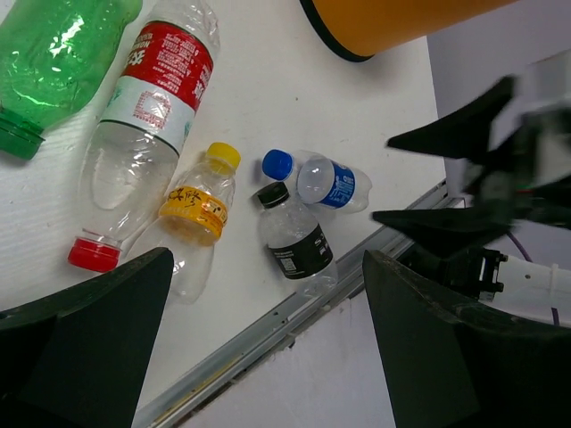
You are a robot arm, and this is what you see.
Toward which side of the frame must the green bottle at pixel (x=58, y=44) be moved to get to the yellow label at pixel (x=187, y=202)? Say left or right.
right

What vertical direction in the picture is the yellow label at pixel (x=187, y=202) from the green bottle at pixel (x=58, y=44), up or down?
down

